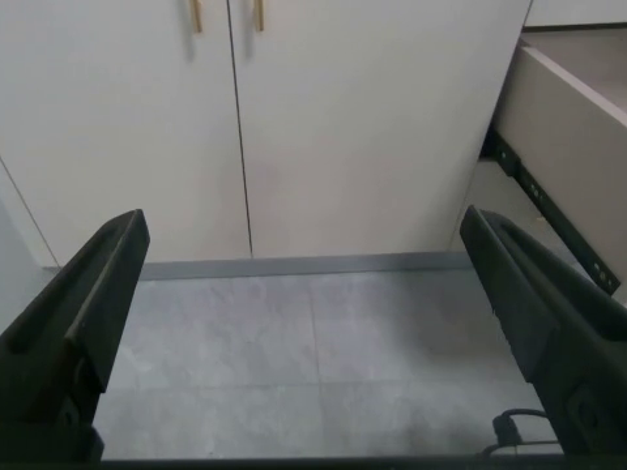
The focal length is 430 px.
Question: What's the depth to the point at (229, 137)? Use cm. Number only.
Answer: 70

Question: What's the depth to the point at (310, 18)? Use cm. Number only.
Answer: 57

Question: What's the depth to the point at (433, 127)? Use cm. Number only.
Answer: 72

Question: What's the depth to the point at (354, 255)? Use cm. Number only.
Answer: 103

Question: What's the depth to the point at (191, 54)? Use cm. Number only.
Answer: 60

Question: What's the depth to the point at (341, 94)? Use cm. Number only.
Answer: 66

